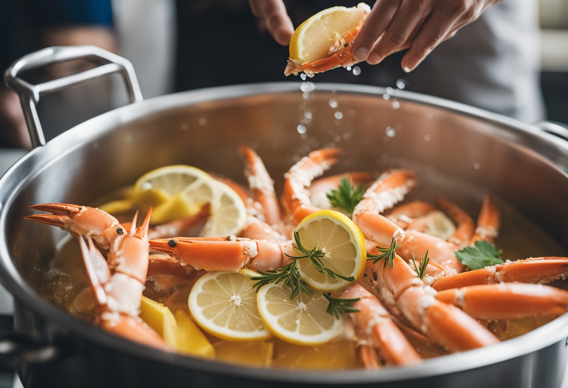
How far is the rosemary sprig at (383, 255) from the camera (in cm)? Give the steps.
Opposite edges: (394, 238), (383, 267)
Real size ≈ 2.4 cm
Size in pixels = √((394 - 383)² + (267 - 238)²) = 31 px
Focal length ≈ 750 px
Depth = focal length · real size / size in pixels = 750 · 2.4 / 31 = 58.1 cm
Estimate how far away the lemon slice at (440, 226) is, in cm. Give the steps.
Opposite edges: (425, 231), (455, 230)
Real size ≈ 2.9 cm
Size in pixels = √((455 - 425)² + (231 - 230)²) = 30 px
Depth = focal length · real size / size in pixels = 750 · 2.9 / 30 = 72.5 cm
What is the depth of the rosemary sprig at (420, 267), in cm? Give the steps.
Opposite edges: (427, 250), (420, 279)
Real size ≈ 2.3 cm
Size in pixels = √((427 - 420)² + (279 - 250)²) = 30 px
Depth = focal length · real size / size in pixels = 750 · 2.3 / 30 = 57.5 cm
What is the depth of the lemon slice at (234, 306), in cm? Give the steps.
Opposite edges: (195, 282), (270, 337)
Real size ≈ 6.9 cm
Size in pixels = √((270 - 195)² + (337 - 282)²) = 93 px
Depth = focal length · real size / size in pixels = 750 · 6.9 / 93 = 55.6 cm
